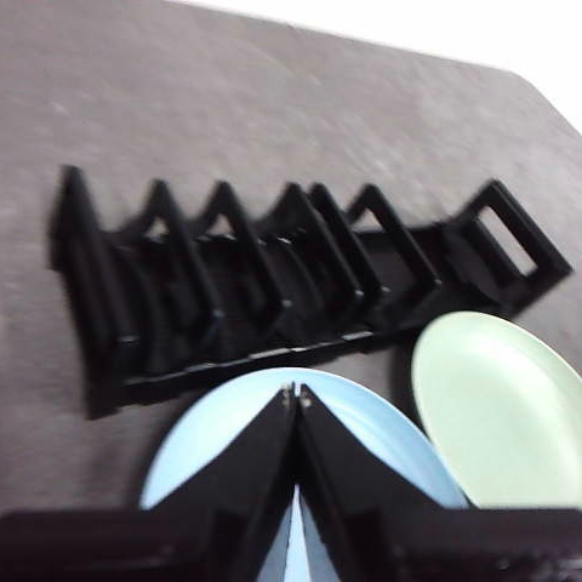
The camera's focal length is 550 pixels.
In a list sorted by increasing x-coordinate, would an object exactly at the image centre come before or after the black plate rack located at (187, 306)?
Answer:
after
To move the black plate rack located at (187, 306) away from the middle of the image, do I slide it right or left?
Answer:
left
